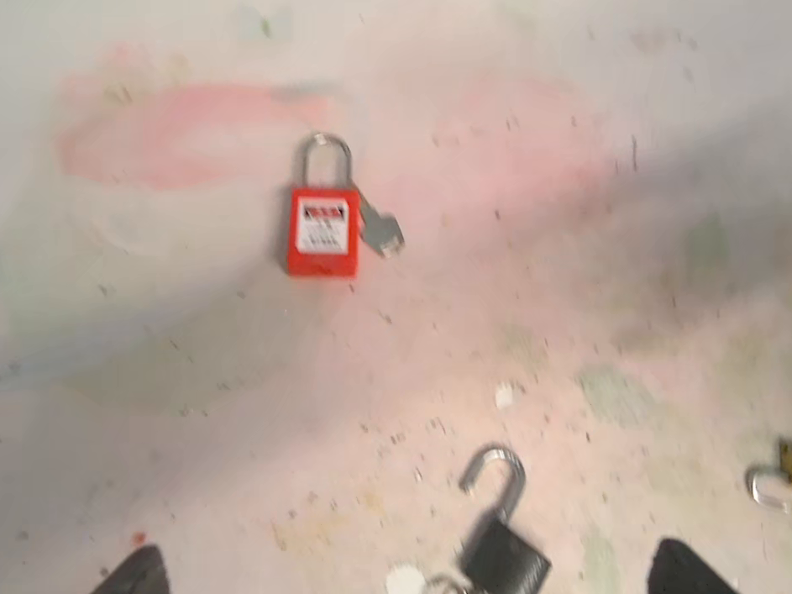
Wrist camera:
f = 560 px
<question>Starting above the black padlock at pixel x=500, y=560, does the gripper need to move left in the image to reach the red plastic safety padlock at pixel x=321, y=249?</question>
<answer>Yes</answer>
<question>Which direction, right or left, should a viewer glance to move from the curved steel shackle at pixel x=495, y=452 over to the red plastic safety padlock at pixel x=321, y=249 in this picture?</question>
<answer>Left</answer>
